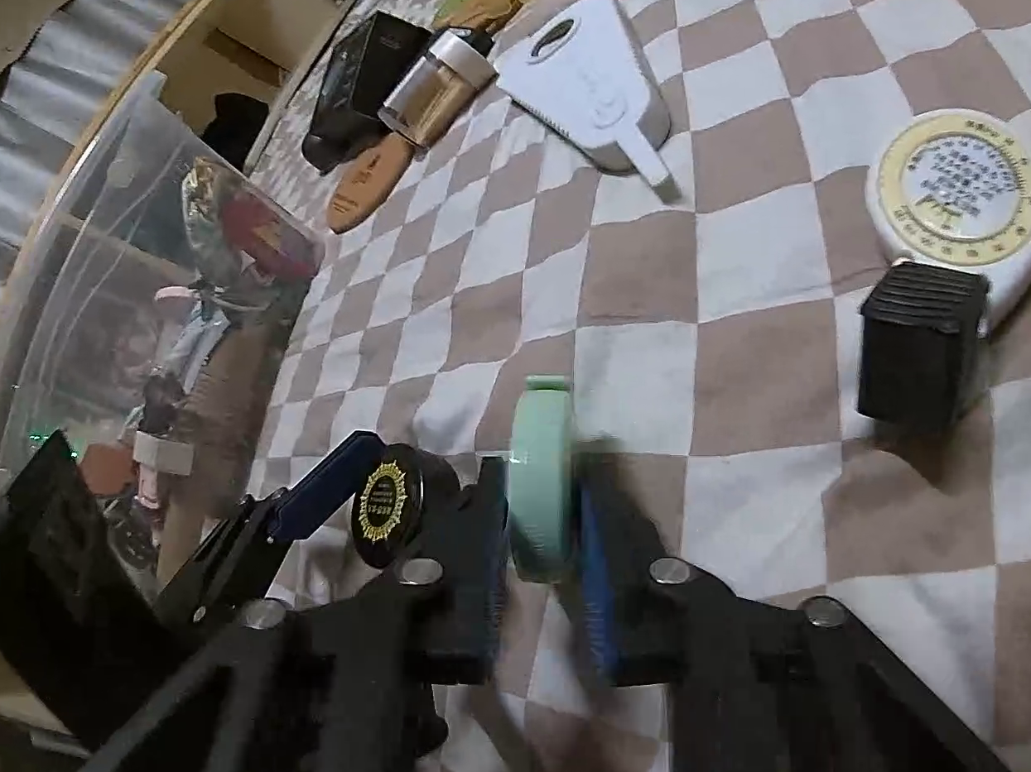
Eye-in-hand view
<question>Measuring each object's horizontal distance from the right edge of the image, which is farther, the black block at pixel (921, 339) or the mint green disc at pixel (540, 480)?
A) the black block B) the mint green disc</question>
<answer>B) the mint green disc</answer>
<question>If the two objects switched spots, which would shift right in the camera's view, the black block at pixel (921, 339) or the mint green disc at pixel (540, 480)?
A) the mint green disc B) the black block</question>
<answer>A) the mint green disc</answer>
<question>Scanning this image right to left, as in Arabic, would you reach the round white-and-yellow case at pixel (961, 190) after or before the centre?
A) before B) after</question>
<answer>A) before</answer>
